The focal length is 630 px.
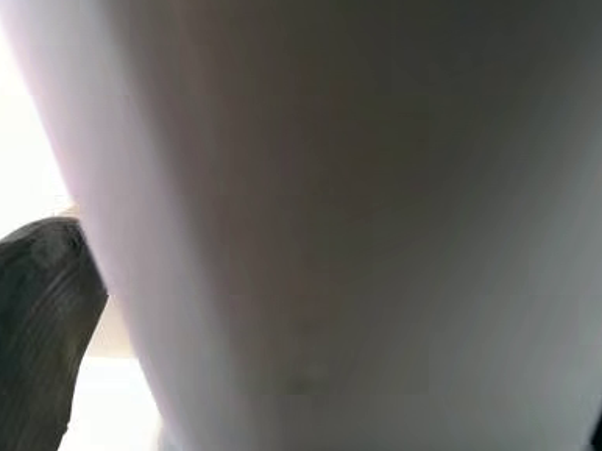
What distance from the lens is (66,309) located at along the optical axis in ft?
0.241

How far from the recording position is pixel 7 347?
0.063m

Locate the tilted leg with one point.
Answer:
[339, 155]

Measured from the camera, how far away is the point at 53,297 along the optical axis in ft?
0.234

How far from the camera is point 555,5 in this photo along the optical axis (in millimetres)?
51

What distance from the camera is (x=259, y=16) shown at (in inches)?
1.87

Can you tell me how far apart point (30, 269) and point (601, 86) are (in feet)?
0.199

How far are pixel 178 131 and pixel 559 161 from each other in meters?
0.034

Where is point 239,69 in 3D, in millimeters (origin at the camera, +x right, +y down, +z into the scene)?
(-5, -13, 50)

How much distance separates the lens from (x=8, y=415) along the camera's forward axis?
62 millimetres

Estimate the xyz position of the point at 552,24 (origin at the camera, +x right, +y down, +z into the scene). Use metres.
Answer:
(0.020, -0.016, 0.051)

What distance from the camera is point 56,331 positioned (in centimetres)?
7.1

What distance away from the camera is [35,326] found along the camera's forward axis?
68 millimetres
